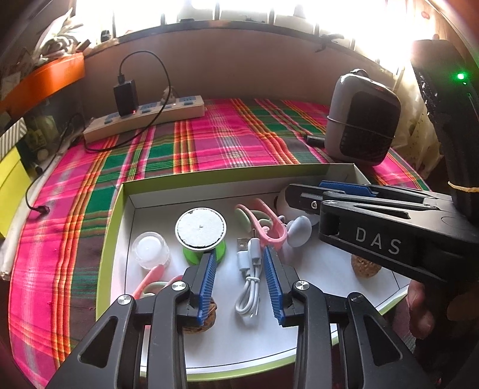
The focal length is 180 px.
Pushing the power strip to the white round gadget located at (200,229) moves it, in depth from the camera, closer
The direction the box located at (150,204) must move sideways to be horizontally centred in the image is right.
In distance from the camera, the box located at (150,204) compared with the power strip is closer.
